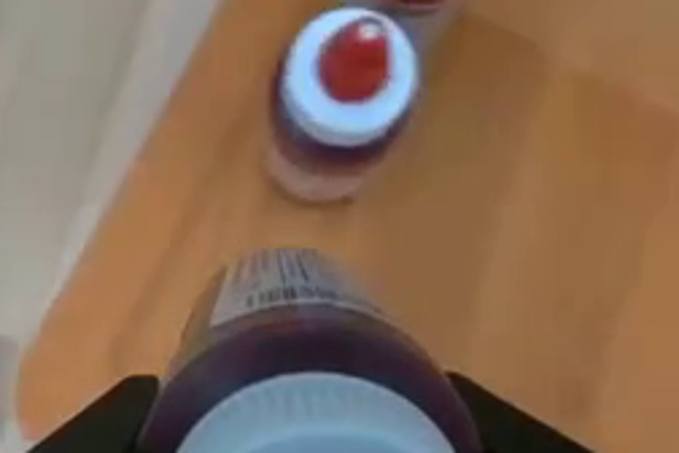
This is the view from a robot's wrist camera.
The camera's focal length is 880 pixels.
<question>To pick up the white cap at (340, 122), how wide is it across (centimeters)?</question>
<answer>Probably around 2.9 cm.</answer>
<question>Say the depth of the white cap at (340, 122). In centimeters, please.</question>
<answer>That's 18.5 cm.</answer>
